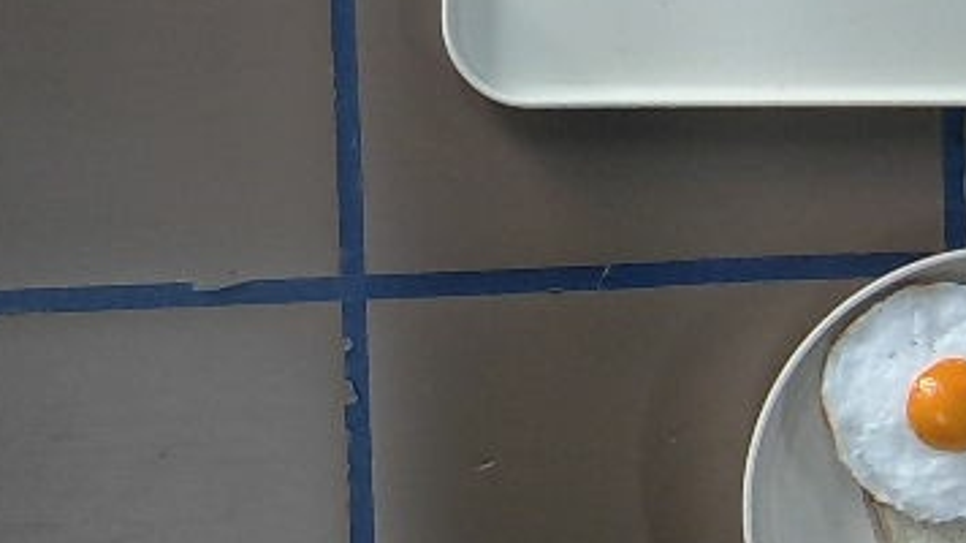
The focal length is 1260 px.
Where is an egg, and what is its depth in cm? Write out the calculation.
Position in the image: (942, 392)
Edge pixels: (944, 283), (944, 519)
Span in the image = 519 - 283 = 236 px
Real span: about 8.9 cm
Distance from the camera = focal length * real span / span in the image = 1260 * 8.9 / 236 = 47.5 cm
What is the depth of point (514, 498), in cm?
50.4
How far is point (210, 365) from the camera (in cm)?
50.2
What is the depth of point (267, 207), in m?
0.499
